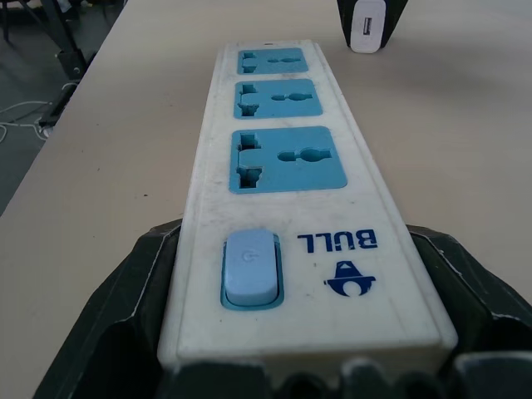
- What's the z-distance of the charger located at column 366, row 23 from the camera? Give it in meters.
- 0.231 m
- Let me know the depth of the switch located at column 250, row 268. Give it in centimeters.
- 6.6 cm
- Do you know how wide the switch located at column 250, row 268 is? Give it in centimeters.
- 1.0 cm
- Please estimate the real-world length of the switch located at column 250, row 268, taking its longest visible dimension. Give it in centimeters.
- 1.6 cm
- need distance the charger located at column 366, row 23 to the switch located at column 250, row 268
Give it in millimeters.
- 228 mm
